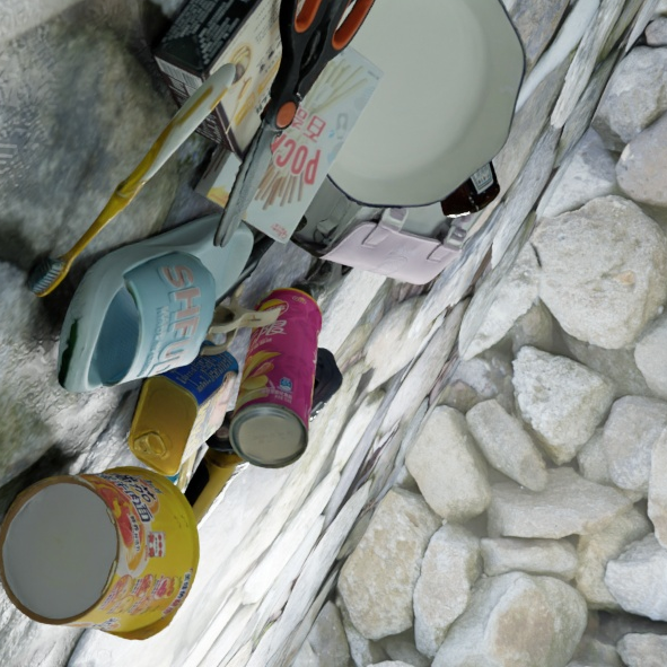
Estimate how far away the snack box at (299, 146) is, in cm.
79.8
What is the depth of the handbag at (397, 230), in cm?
105.2
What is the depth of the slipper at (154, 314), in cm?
77.1
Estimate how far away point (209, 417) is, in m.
1.010
